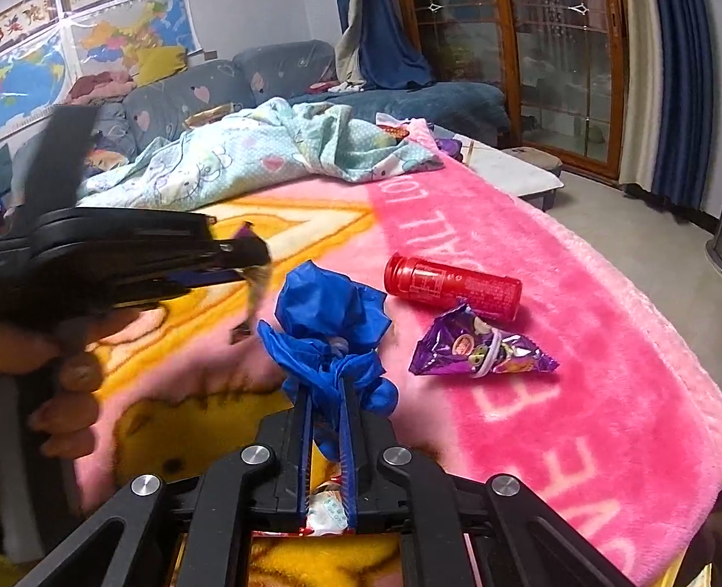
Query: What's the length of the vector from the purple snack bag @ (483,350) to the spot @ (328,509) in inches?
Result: 4.5 inches
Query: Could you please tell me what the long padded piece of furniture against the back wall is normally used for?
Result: Sitting or lounging
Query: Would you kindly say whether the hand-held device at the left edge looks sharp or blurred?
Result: Somewhat blurred
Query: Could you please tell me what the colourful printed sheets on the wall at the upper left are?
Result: Maps
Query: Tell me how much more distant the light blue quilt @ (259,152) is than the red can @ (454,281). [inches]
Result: 9.7 inches
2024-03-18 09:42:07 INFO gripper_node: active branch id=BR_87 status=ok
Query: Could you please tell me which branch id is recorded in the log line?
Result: The branch id recorded in the log line is BR_87.
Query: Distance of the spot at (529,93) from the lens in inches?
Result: 76.9 inches
